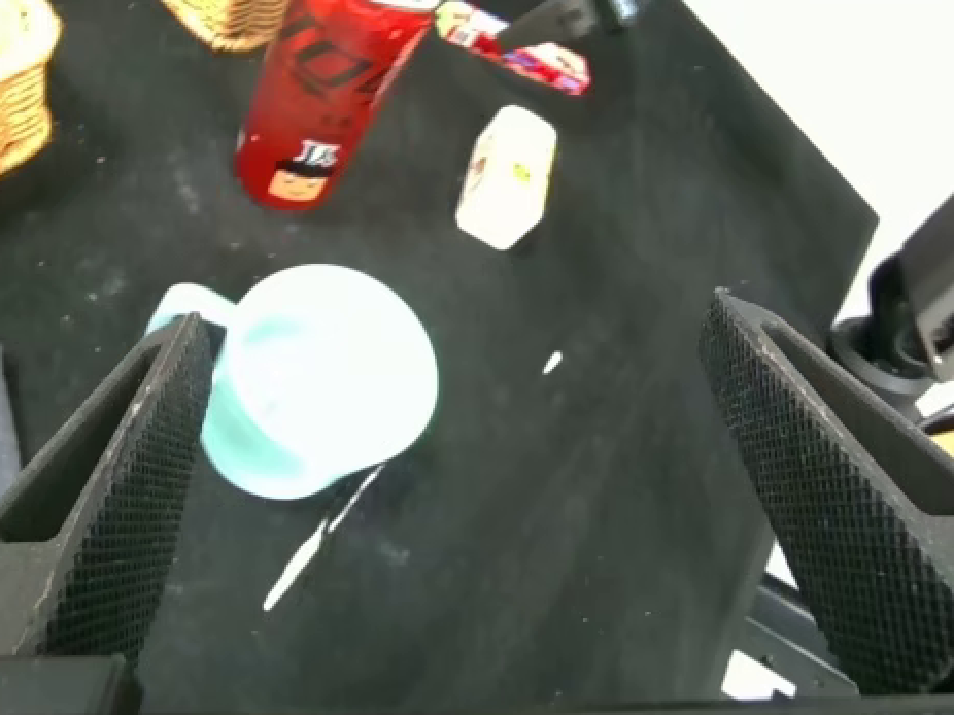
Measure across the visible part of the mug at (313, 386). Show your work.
Real span ≈ 7.7 cm
Edges: (265, 279), (352, 472)
Span in the image = √((352 − 265)² + (472 − 279)²) = 212 px
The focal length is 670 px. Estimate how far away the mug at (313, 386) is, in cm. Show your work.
Depth = focal length × real span ÷ span in the image = 670 × 7.7 ÷ 212 = 24.3 cm
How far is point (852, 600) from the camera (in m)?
0.082
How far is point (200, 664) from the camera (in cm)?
26.9
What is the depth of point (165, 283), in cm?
32.5
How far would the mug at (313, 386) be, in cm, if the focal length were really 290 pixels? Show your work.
Depth = focal length × real span ÷ span in the image = 290 × 7.7 ÷ 212 = 10.5 cm
